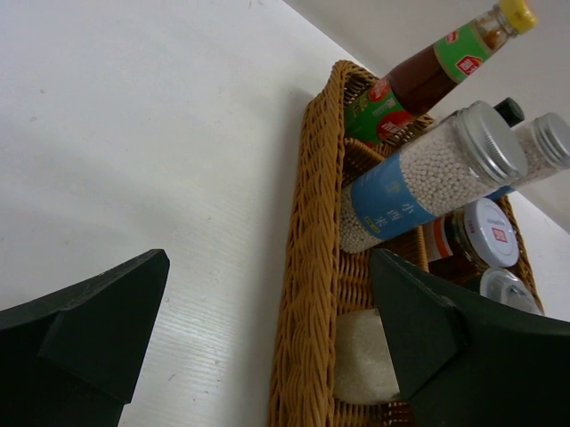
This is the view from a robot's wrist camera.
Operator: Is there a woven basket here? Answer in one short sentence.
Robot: Yes, there is a woven basket.
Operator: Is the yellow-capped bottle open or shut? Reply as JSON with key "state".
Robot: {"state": "shut"}
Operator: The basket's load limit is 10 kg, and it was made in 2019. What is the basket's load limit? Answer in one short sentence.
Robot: The basket's load limit is 10 kg.
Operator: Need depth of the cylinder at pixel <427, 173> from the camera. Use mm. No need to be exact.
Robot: 234 millimetres
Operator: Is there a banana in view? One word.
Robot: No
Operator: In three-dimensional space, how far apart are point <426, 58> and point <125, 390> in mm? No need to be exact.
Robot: 320 millimetres
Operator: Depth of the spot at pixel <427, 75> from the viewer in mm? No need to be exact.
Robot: 296 millimetres
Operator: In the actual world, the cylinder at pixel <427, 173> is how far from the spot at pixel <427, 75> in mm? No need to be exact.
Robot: 115 millimetres
